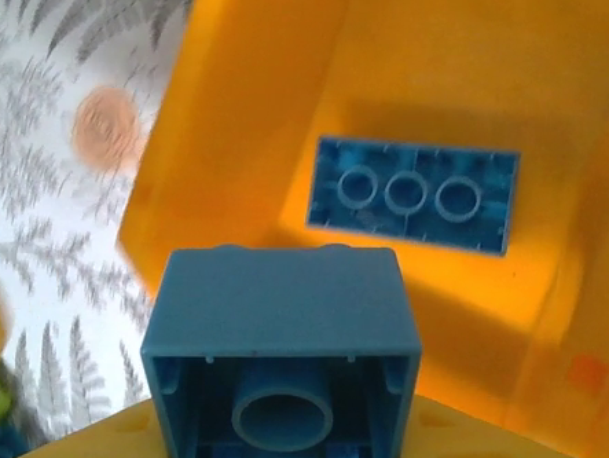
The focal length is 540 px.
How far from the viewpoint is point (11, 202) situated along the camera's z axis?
0.891 ft

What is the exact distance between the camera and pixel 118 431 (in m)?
0.077

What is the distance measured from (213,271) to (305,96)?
13.3cm

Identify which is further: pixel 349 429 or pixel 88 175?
pixel 88 175

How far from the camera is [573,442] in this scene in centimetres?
10.6

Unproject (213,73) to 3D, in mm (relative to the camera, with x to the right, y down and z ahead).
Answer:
(-25, -42, 143)

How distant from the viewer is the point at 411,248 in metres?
0.193

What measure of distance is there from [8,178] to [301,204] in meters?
0.167

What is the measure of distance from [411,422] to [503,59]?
5.64 inches

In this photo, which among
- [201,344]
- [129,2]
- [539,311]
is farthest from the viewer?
[129,2]

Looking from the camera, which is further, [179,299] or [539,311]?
[539,311]

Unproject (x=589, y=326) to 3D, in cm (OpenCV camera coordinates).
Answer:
(5.4, 1.9, 10.5)

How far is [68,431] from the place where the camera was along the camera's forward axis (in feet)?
0.835

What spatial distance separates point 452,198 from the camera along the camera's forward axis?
0.549 ft

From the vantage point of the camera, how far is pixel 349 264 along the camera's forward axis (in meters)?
0.077

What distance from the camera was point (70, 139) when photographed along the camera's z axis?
0.257 meters

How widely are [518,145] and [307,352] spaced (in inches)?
5.65

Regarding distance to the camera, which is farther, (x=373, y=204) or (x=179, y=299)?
(x=373, y=204)

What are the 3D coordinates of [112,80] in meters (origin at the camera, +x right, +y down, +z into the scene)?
(-0.091, -0.070, 0.248)

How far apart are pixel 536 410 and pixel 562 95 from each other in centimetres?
10.9

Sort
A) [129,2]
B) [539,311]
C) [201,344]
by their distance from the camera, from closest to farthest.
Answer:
[201,344]
[539,311]
[129,2]

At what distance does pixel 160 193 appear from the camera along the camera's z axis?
14.4cm

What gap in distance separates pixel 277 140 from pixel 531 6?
0.096 meters
